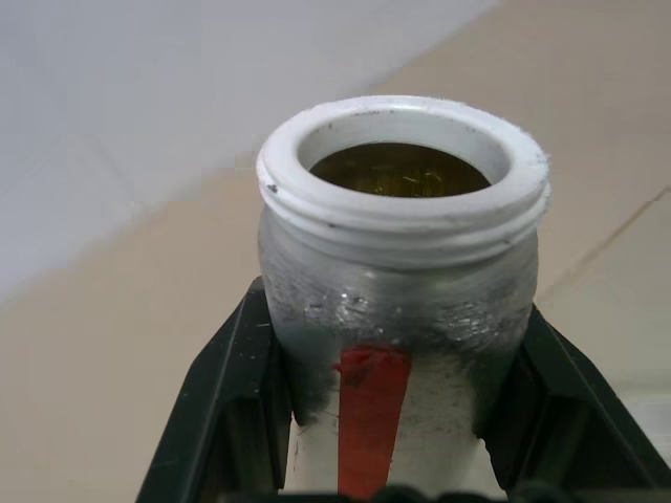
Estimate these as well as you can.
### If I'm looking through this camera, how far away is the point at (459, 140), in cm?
6.6 centimetres

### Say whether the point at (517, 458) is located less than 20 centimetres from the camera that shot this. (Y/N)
Y

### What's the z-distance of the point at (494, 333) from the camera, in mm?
59 millimetres

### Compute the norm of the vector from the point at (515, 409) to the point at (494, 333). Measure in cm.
1.7 centimetres

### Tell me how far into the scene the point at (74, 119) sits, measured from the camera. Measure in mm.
405 millimetres

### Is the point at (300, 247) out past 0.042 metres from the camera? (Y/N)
Y

